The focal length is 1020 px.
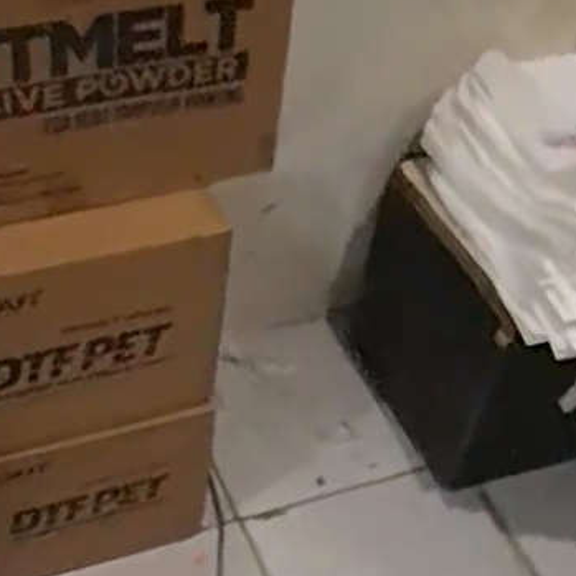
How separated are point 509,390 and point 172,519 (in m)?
0.584

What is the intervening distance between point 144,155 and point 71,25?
0.665 ft

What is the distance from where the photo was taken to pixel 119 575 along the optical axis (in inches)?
61.06

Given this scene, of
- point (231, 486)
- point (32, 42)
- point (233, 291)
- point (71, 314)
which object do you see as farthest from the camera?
point (233, 291)

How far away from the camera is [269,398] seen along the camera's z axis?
5.958ft

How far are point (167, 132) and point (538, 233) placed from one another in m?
0.576

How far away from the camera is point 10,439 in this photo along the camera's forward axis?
1289 mm

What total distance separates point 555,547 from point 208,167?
0.920m

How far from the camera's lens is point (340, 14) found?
5.349 feet

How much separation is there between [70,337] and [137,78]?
318 mm

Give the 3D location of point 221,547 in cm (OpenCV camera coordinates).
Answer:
(-10.5, 40.7, 160.8)

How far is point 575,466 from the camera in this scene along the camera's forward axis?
179.7cm

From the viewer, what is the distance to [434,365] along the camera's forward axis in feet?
5.815

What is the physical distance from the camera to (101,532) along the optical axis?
152.0 cm

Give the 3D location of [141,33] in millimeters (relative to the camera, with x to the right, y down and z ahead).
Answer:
(-153, -264, 1052)

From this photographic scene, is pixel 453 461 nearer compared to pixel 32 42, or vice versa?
pixel 32 42

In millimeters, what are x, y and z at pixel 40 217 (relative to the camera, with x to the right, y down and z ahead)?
(-284, -82, 1154)

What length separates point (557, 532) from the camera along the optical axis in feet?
5.678

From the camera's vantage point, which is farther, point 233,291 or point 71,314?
point 233,291

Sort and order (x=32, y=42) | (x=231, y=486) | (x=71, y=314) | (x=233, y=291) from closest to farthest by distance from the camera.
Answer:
1. (x=32, y=42)
2. (x=71, y=314)
3. (x=231, y=486)
4. (x=233, y=291)

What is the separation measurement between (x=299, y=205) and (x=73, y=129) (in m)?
0.721

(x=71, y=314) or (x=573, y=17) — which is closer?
(x=71, y=314)

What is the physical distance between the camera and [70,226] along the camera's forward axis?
118.0 cm
